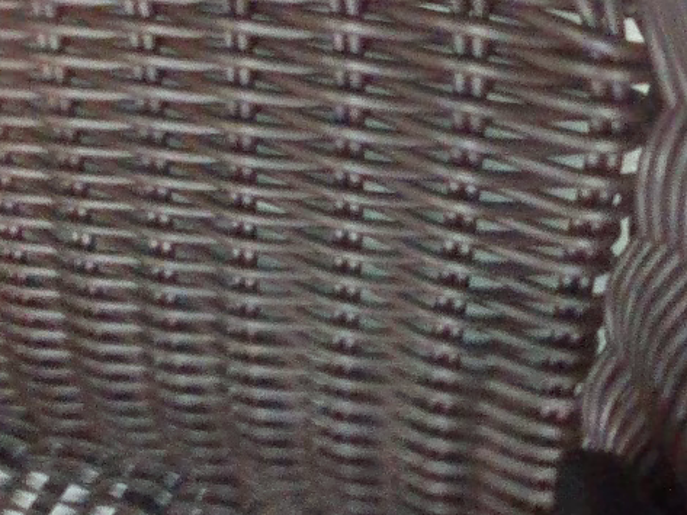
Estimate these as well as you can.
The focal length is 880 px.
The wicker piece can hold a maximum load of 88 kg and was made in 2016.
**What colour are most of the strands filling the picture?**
Dark brown.

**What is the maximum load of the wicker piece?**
88 kg.

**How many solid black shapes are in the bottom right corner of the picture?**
There is one solid black shape there.

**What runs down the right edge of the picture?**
It is a thick, braided border of the wicker piece.

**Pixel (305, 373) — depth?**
20.4 cm

